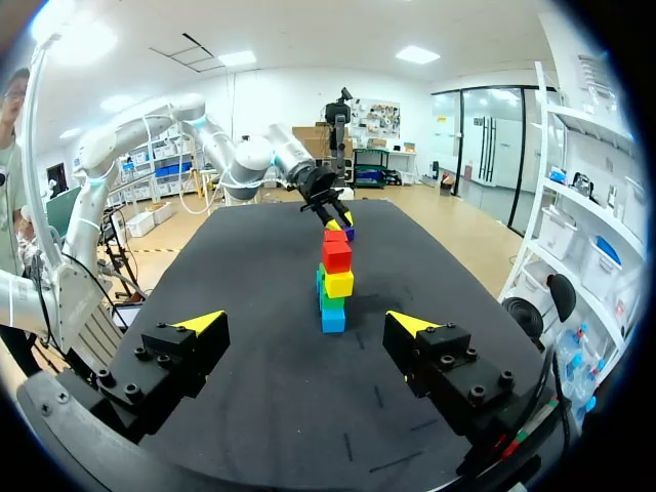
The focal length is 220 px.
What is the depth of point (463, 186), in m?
3.586
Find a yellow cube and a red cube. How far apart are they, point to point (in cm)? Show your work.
Yellow cube: at (338, 284), depth ≈ 26.2 cm
Red cube: at (338, 255), depth ≈ 25.6 cm
Offset in the image plane ≈ 3.6 cm
Depth offset = 26.2 - 25.6 = 0.6 cm
Total distance = √(offset in the image plane² + depth offset²) = √(3.6² + 0.6²) = 3.6 cm
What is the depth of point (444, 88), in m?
3.265
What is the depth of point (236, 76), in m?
3.208
